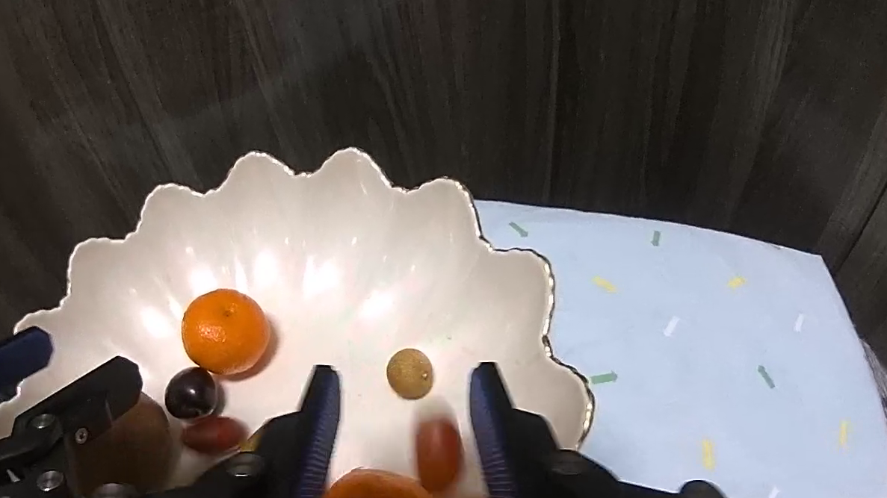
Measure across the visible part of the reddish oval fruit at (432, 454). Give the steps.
Real span ≈ 2.0 cm
Endpoints: (415, 456), (462, 452)
Span in the image = √((462 − 415)² + (456 − 452)²) = 47 px
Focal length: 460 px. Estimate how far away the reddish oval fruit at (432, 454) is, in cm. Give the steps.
Depth = focal length × real span ÷ span in the image = 460 × 2.0 ÷ 47 = 19.6 cm
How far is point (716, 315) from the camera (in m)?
0.225
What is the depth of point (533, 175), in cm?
60.3
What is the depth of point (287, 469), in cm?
8.0
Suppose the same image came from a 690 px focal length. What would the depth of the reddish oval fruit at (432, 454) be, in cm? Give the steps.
Depth = focal length × real span ÷ span in the image = 690 × 2.0 ÷ 47 = 29.4 cm
